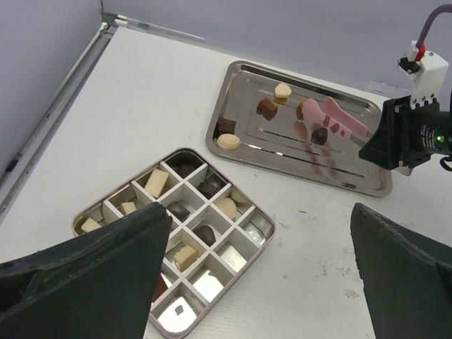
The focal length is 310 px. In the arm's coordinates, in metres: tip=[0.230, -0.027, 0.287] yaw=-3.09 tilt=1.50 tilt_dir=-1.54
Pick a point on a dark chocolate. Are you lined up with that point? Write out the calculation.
Dark chocolate: pixel (203, 231)
Where the gripper would land if it went straight down: (205, 306)
Gap right in the image ≈ -0.012 m
Gap up in the image ≈ 0.095 m
Image right, in the arm's axes = (cos(yaw), sin(yaw)) = (cos(-3.09), sin(-3.09)) = (-0.999, -0.052)
Image up, in the arm's axes = (-sin(yaw), cos(yaw)) = (0.052, -0.999)
Move = gap right * image right + gap up * image up = -0.012 * (-0.999, -0.052) + 0.095 * (0.052, -0.999) = (0.017, -0.094) m
New position = tip + move = (0.230, -0.027) + (0.017, -0.094) = (0.247, -0.121) m
Length of the move = sqrt(0.017^2 + (-0.094)^2) = 0.096 m
Lined up (within 0.02 m)? 0.096 >= 0.02, so no
